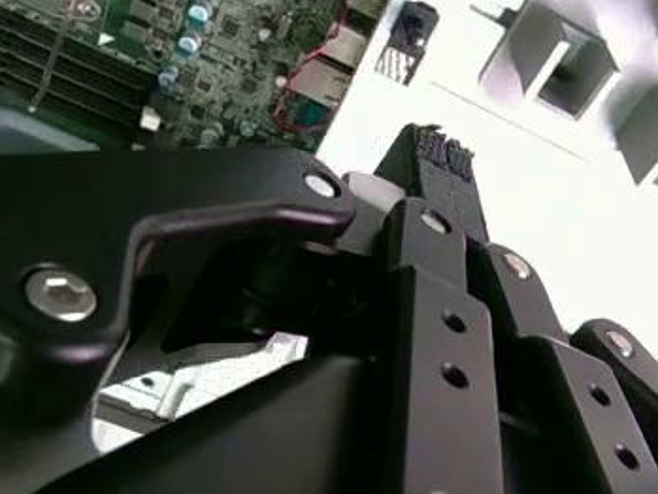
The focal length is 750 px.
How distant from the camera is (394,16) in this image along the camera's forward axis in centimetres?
18.0

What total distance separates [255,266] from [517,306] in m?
0.044

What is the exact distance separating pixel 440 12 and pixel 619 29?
0.194 metres

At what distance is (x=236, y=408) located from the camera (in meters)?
0.080

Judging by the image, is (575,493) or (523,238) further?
(523,238)

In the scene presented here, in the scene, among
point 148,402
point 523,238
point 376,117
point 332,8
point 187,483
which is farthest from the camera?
point 523,238

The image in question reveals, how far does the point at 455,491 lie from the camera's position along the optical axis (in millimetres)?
71

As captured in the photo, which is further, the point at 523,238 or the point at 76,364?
the point at 523,238

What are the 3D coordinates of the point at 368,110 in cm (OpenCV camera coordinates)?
(1.0, -3.4, 19.4)

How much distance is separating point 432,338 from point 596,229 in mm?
335

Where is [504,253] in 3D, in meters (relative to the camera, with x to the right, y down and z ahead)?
(0.033, 0.001, 0.139)

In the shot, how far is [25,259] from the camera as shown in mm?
78

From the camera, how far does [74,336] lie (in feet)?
0.238

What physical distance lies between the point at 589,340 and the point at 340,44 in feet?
0.696

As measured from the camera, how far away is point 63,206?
0.088 meters

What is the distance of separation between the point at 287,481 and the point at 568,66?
12.00 inches

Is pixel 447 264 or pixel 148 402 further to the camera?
pixel 148 402

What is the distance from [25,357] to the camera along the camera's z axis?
7.0 centimetres

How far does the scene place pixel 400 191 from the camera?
0.150m

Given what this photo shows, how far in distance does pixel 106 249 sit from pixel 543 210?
34.2 centimetres

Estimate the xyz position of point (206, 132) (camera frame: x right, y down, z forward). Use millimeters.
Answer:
(-58, -54, 366)

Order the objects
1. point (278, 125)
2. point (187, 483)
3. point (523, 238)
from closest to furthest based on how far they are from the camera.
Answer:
point (187, 483) < point (278, 125) < point (523, 238)

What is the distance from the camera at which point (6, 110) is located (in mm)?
372
